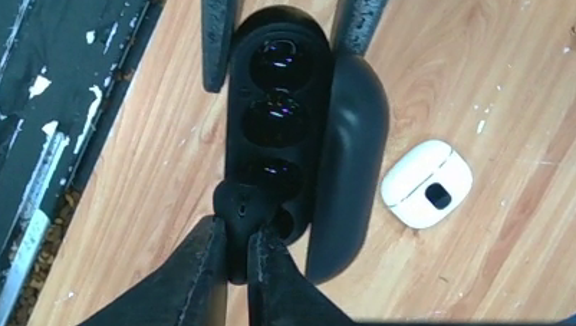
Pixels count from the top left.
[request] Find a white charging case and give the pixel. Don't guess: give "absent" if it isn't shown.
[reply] (425, 183)
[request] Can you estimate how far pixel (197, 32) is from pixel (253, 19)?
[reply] 0.241 m
